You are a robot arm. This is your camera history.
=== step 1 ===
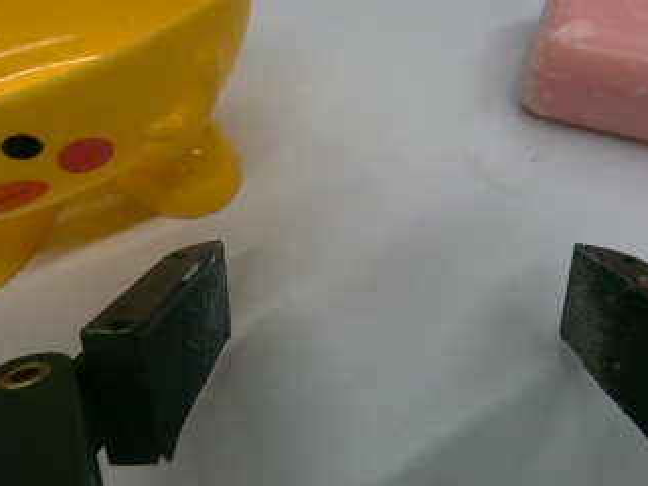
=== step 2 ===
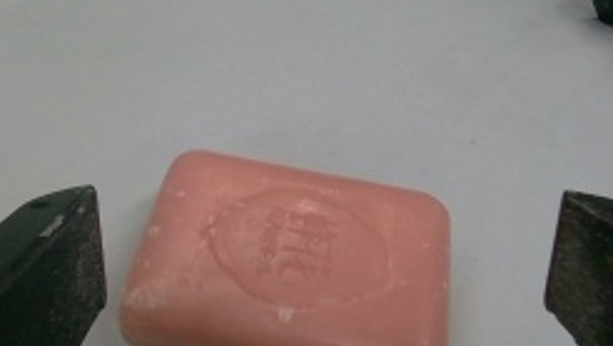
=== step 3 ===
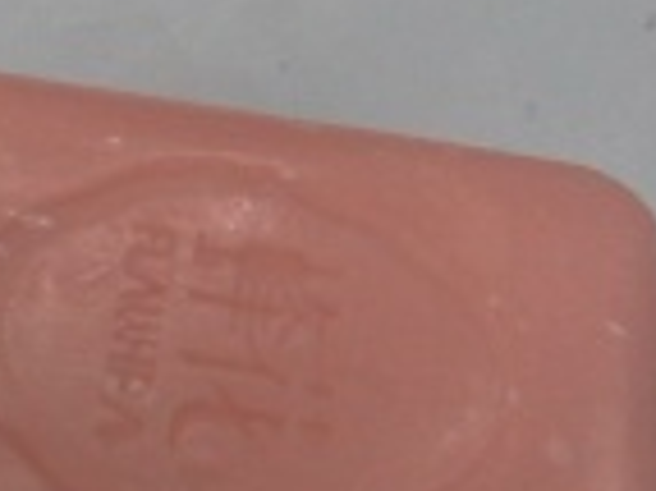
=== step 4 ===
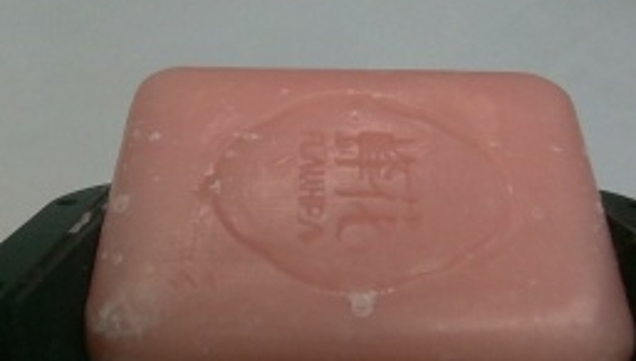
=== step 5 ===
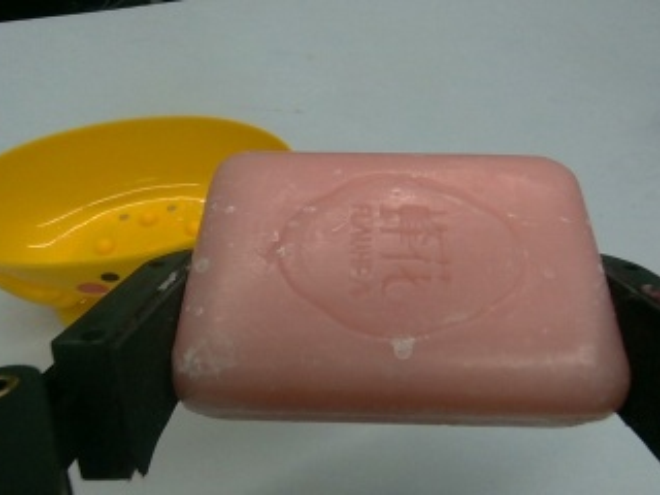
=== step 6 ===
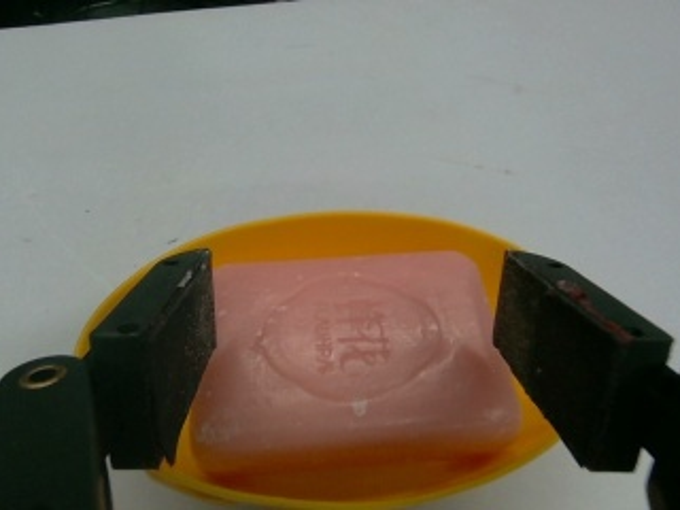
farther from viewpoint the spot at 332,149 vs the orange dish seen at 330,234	the spot at 332,149
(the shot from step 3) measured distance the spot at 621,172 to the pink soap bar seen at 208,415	7.7 centimetres
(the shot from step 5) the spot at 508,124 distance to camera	30.1 centimetres
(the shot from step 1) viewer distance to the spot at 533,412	9.5 centimetres
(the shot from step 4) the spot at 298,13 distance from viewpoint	20.9 centimetres
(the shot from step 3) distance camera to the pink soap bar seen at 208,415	7.6 centimetres
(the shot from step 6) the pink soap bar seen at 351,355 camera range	11.1 centimetres
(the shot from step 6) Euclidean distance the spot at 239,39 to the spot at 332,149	11.3 centimetres
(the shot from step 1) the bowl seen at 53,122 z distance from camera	7.7 centimetres
